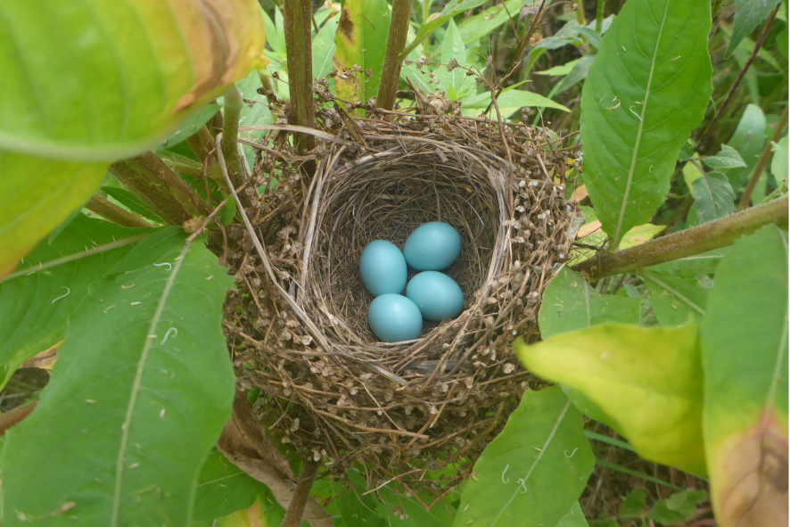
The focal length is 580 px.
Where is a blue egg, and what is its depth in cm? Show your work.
Pixel: (394, 318)
Edges: (368, 308), (422, 330)
Size in the image = √((422 − 368)² + (330 − 308)²) = 58 px
Actual size ≈ 2.4 cm
Depth = focal length × actual size ÷ size in the image = 580 × 2.4 ÷ 58 = 24.0 cm
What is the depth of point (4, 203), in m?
0.10
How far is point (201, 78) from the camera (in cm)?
9.5
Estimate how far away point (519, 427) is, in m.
0.15
